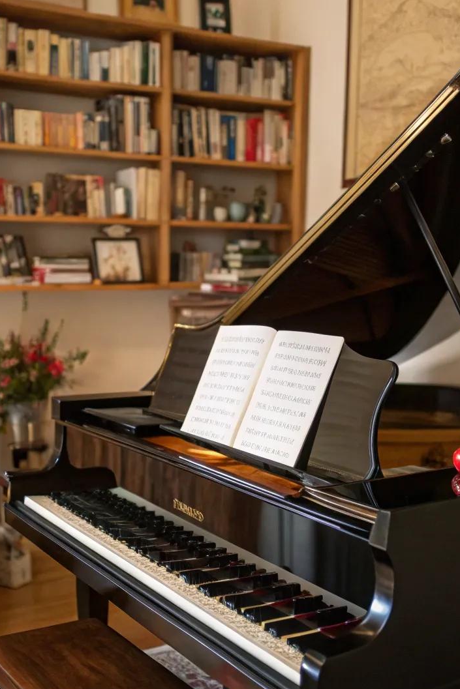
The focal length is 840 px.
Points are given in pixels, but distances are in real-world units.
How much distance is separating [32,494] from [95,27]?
2408 millimetres

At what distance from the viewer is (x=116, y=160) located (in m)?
4.15

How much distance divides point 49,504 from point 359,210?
1.14 metres

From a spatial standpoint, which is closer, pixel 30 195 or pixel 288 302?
pixel 288 302

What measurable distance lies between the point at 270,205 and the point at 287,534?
3.09 m

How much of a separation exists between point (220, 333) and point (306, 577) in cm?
72

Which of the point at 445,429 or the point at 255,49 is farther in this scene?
the point at 255,49

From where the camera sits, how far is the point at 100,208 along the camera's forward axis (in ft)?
13.0

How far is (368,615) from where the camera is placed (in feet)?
4.33

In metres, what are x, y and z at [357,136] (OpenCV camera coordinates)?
(0.60, -0.97, 3.92)

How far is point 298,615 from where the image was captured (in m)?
1.50

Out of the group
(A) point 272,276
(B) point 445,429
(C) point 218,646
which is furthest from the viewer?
(B) point 445,429

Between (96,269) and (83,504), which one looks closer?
(83,504)

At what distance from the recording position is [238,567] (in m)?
1.76

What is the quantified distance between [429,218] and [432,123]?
2.09 ft

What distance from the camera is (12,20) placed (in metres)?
3.75

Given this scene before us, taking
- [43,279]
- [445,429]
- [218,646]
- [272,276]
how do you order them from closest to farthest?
[218,646], [272,276], [445,429], [43,279]

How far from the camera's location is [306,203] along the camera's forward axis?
14.2ft

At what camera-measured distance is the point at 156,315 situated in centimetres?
442

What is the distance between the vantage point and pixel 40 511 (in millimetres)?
2266

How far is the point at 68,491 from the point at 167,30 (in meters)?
2.40

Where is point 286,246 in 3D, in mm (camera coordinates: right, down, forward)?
(295, -516, 4429)

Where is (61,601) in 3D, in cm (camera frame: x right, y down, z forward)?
(-68, 103, 338)
